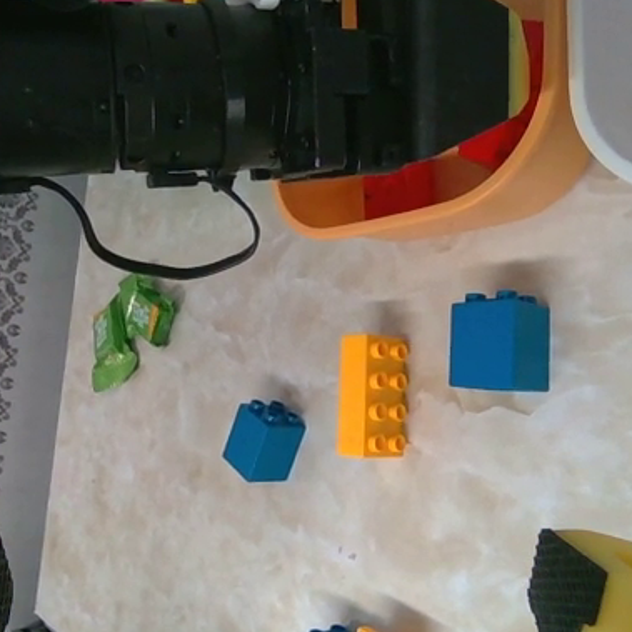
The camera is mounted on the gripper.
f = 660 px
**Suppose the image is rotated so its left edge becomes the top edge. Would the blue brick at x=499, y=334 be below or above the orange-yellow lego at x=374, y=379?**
below

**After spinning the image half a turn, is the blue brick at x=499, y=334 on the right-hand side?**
no

